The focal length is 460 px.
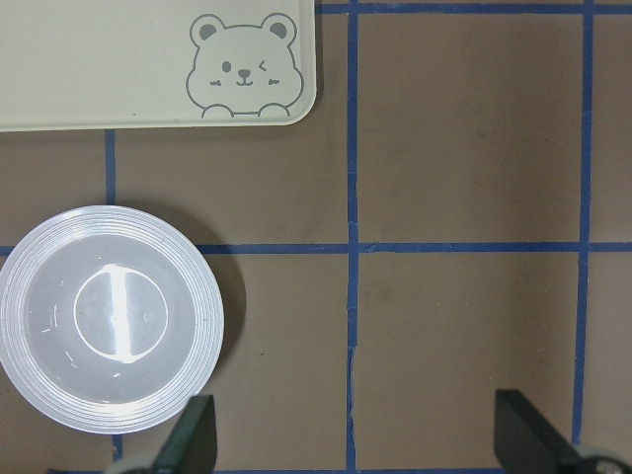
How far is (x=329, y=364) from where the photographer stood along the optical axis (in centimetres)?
48.1

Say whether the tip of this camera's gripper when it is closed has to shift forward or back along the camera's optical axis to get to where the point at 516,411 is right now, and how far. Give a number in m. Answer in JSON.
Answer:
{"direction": "back", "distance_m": 0.029}

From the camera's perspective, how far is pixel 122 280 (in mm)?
467

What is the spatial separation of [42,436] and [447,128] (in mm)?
532

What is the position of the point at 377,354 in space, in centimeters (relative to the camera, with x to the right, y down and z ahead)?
(6.2, 12.2, 48.1)

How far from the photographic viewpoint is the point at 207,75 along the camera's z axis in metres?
0.46

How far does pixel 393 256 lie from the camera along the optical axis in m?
0.47

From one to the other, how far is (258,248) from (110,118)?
198 millimetres

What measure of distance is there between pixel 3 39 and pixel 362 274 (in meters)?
0.43

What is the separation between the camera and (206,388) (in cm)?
48.1

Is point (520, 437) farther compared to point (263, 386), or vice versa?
point (263, 386)

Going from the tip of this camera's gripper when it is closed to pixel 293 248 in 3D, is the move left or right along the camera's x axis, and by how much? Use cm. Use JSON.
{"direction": "left", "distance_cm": 3.7}

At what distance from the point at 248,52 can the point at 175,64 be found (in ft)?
0.24

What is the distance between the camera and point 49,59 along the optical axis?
45.6 cm

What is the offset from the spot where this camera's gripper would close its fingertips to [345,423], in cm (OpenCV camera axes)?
(1.7, 13.9, 32.5)

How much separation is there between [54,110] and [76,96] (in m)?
0.03

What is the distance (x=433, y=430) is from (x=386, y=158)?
29.0cm

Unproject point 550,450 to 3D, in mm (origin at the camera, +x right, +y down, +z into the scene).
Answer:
(57, 52, 111)

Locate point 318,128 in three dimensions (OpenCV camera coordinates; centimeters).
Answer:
(0.0, -11.0, 46.5)

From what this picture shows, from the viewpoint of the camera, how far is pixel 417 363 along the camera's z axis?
0.48 m

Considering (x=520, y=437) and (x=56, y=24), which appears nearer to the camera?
(x=520, y=437)

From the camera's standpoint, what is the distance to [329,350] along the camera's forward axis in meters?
0.48

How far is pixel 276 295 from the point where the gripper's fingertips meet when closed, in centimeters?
32.0

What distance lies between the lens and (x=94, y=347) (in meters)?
0.47

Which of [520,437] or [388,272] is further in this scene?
[388,272]
